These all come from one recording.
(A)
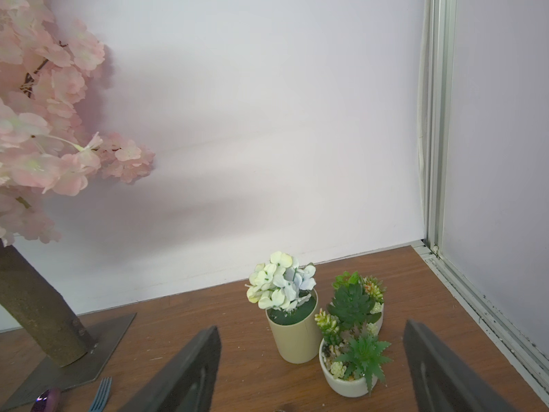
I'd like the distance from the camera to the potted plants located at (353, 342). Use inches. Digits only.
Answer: 10.9
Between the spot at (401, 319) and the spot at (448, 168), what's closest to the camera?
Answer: spot at (401, 319)
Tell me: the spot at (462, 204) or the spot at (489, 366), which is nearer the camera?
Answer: spot at (489, 366)
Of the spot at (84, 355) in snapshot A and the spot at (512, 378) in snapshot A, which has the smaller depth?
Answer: spot at (512, 378) in snapshot A
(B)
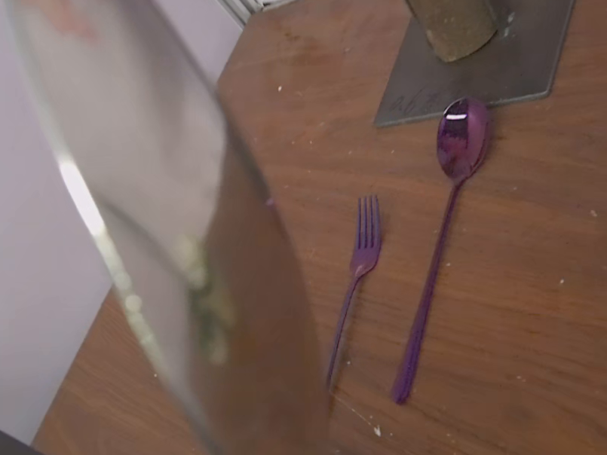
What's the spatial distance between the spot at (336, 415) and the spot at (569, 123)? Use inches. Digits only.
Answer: 8.9
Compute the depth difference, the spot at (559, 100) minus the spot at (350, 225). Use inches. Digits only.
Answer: -2.5
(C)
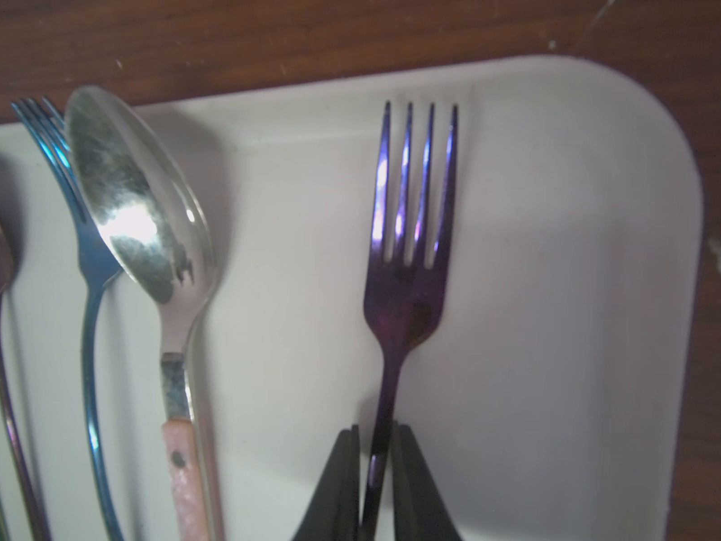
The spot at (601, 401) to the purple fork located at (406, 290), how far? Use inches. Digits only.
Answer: 2.3
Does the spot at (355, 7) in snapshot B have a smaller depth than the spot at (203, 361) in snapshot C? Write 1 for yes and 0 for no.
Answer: 0
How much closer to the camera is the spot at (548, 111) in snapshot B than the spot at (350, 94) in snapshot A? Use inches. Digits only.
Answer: 4.4
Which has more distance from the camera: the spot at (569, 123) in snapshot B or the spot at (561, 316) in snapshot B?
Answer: spot at (569, 123) in snapshot B
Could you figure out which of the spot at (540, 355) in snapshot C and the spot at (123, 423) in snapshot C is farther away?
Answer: spot at (123, 423) in snapshot C
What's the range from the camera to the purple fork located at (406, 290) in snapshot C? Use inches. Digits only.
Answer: 3.5
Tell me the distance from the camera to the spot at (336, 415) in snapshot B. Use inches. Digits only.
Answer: 13.4
